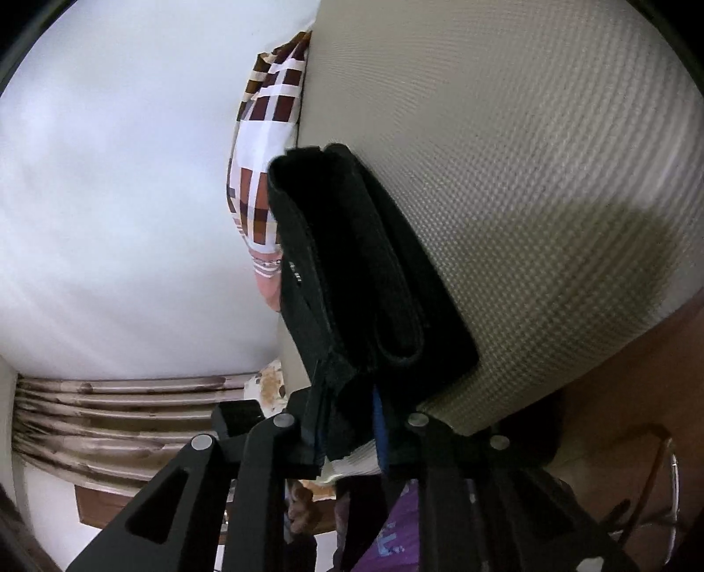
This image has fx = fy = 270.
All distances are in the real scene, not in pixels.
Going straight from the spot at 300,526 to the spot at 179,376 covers 139.6 centimetres.
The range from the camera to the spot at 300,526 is 26.9 centimetres.
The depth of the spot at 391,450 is 7.0 centimetres.
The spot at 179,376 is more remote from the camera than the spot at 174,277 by 45.5 centimetres.
